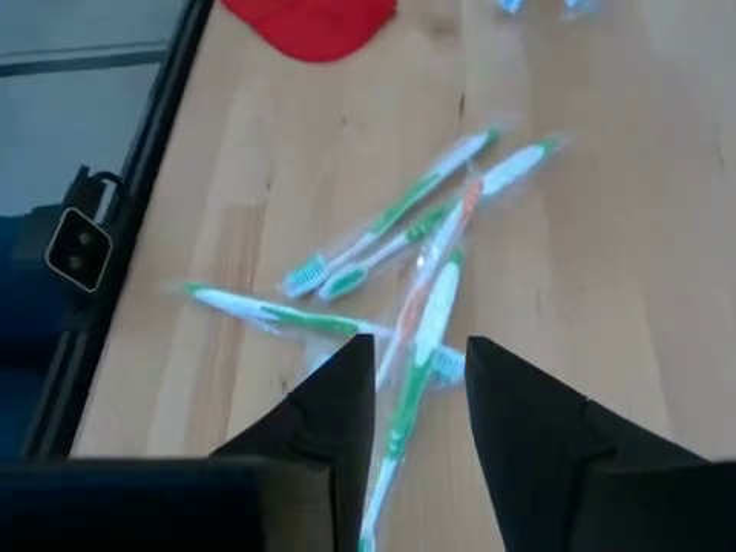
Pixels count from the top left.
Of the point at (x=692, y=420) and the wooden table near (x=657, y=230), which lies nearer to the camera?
the point at (x=692, y=420)
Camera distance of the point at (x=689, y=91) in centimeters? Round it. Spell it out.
thirty-four centimetres
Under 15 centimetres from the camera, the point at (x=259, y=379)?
nope
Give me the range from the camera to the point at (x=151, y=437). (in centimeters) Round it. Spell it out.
twenty-eight centimetres
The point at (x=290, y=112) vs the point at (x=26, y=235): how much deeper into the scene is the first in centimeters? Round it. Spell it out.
ten centimetres
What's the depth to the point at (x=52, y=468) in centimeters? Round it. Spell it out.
three centimetres
